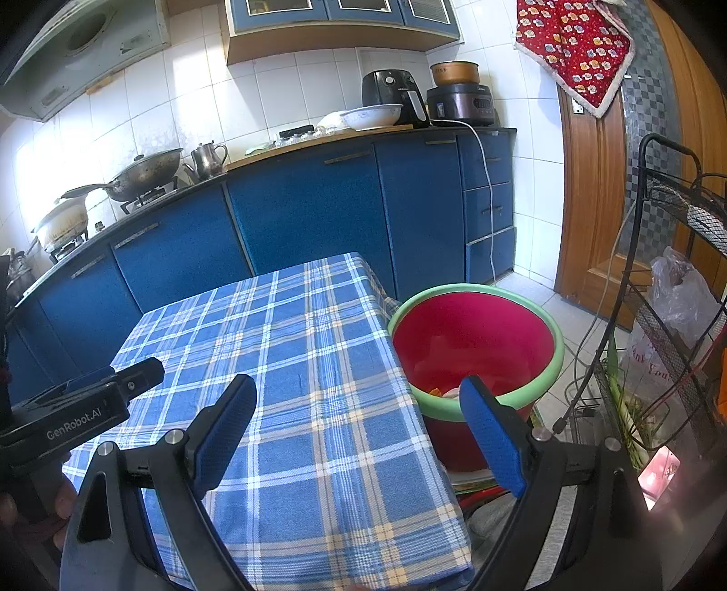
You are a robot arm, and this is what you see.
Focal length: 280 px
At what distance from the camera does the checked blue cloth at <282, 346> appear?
0.36 metres

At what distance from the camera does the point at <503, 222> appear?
1.22 metres

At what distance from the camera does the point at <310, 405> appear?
0.27 metres

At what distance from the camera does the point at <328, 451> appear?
0.22 metres

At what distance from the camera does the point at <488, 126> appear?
0.99 metres

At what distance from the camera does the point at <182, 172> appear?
0.92 metres

